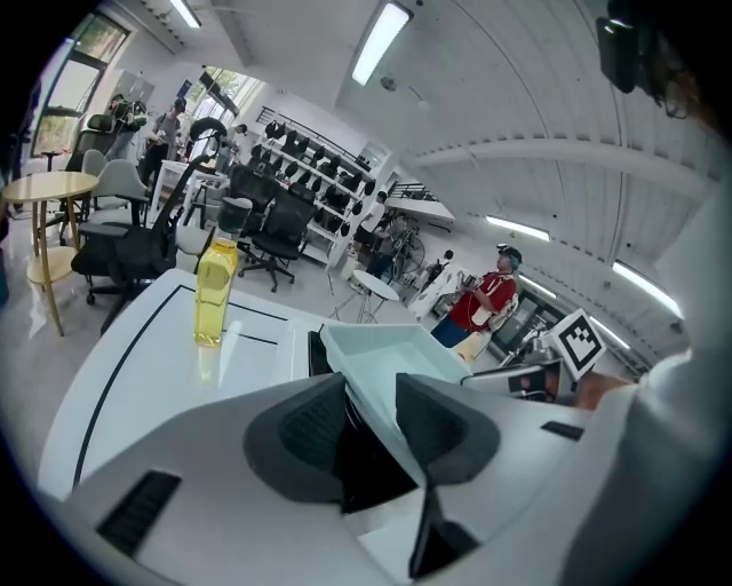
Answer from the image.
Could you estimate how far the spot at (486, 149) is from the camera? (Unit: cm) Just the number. 153.6
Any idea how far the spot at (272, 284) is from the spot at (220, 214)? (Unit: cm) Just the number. 191.2
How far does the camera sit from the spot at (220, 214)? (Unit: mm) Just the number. 141
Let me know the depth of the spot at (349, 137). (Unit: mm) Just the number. 6564
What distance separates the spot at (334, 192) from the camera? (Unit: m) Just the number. 2.544
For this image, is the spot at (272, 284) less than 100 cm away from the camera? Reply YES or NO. NO
